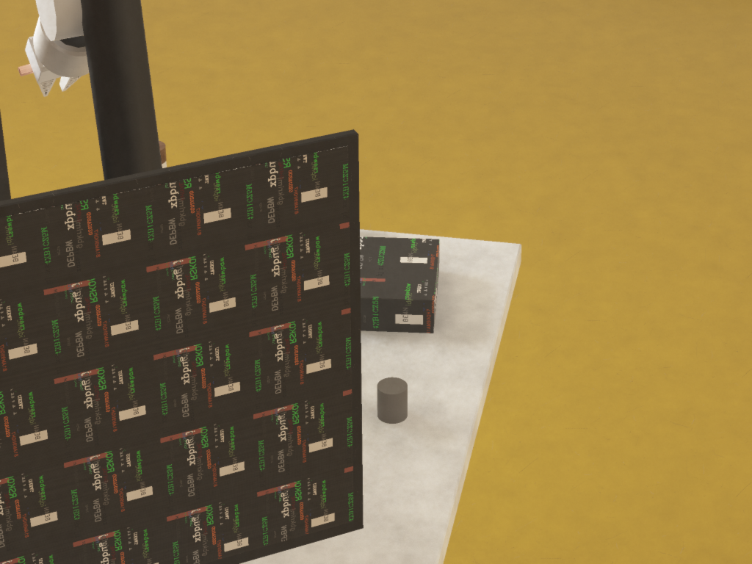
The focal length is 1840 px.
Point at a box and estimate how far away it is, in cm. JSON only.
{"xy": [399, 284], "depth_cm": 212.9}
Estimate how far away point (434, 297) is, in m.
2.105
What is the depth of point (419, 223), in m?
3.709
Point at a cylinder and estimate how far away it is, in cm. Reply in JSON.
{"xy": [392, 400], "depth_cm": 195.3}
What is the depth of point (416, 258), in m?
2.179
